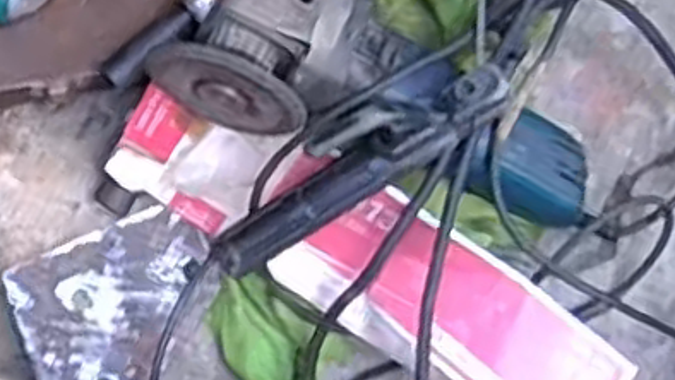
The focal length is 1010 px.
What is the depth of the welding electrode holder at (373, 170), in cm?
57.7
